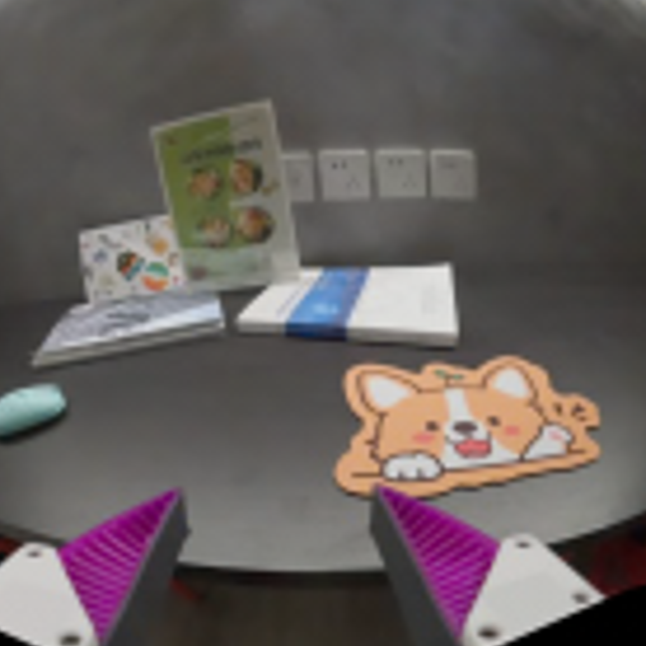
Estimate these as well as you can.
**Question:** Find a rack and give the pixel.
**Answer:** Not in view.

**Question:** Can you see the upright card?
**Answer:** Yes.

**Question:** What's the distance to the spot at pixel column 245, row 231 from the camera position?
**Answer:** Approximately 26.6in.

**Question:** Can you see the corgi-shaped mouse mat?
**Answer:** Yes.

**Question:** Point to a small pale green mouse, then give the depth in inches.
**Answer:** column 30, row 409, 14.3in

